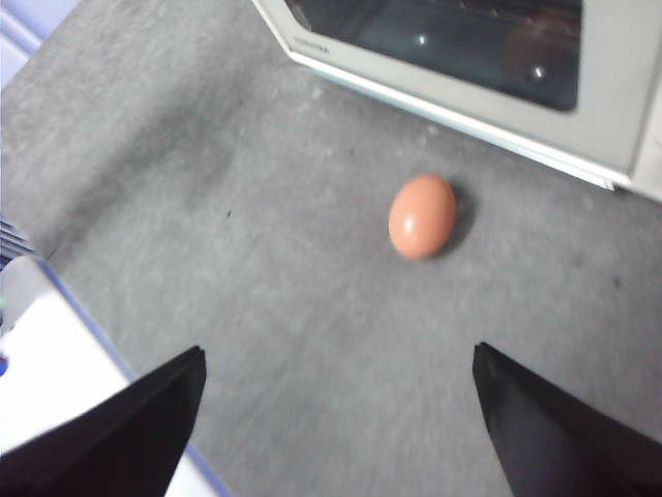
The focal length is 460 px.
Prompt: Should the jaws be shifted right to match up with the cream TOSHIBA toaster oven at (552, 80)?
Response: yes

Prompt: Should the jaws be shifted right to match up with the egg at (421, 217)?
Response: yes

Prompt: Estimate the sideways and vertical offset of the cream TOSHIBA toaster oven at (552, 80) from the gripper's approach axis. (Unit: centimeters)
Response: 11 right, 6 up

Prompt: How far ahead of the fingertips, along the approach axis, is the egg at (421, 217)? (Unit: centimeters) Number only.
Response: 19

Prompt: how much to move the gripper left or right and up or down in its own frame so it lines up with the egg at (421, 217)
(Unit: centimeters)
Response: 5 right, 2 down

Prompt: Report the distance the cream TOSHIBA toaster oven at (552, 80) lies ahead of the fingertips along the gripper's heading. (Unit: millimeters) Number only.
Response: 159

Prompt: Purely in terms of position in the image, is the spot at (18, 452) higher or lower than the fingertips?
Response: lower

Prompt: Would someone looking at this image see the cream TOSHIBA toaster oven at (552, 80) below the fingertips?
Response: no

